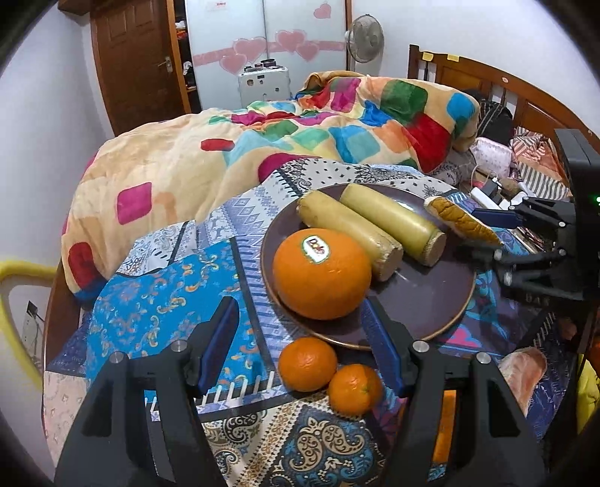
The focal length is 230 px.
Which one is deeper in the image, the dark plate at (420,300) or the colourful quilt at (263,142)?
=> The colourful quilt is further away.
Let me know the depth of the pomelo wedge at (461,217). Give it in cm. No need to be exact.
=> Depth: 16 cm.
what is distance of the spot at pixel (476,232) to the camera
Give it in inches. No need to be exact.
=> It's 6 in away.
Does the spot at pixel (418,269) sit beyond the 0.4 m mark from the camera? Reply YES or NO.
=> NO
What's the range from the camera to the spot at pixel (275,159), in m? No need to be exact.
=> Estimated at 0.38 m.
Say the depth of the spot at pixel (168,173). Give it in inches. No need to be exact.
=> 16 in.
